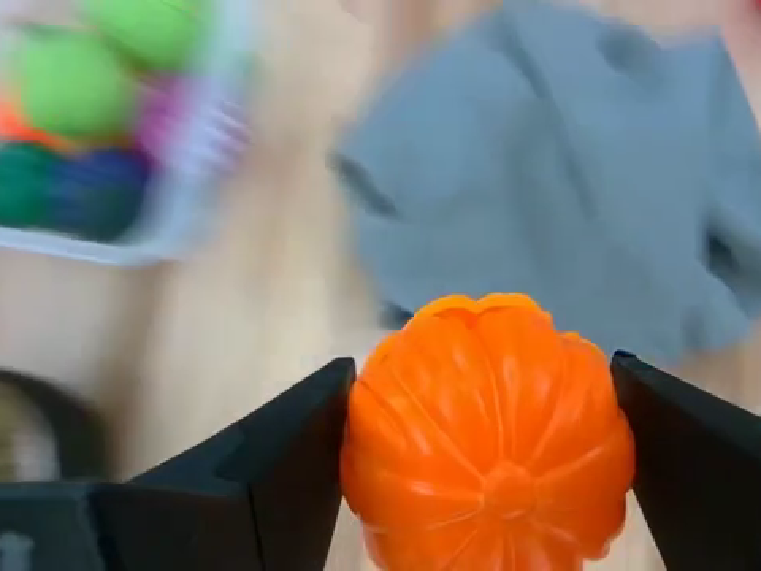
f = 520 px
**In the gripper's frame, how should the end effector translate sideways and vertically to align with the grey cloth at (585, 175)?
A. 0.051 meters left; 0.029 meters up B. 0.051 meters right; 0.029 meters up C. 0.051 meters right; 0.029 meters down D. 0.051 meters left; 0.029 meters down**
B

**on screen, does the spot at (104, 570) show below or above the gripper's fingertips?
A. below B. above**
A

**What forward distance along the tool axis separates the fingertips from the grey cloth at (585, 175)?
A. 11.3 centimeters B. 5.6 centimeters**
A

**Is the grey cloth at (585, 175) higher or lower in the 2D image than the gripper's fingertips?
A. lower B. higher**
B

